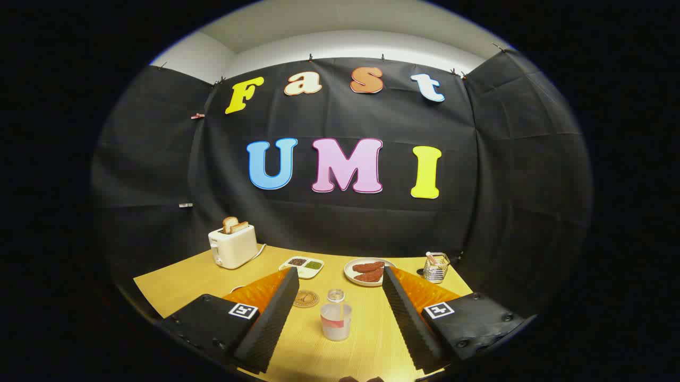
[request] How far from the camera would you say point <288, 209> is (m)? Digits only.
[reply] 0.880
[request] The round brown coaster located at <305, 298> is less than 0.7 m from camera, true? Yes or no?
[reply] yes
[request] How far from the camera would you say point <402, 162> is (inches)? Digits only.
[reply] 32.3
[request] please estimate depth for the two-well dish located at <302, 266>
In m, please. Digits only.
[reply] 0.622
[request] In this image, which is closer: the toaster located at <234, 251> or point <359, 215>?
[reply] toaster located at <234, 251>
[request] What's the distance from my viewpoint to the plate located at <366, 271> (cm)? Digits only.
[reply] 58.5
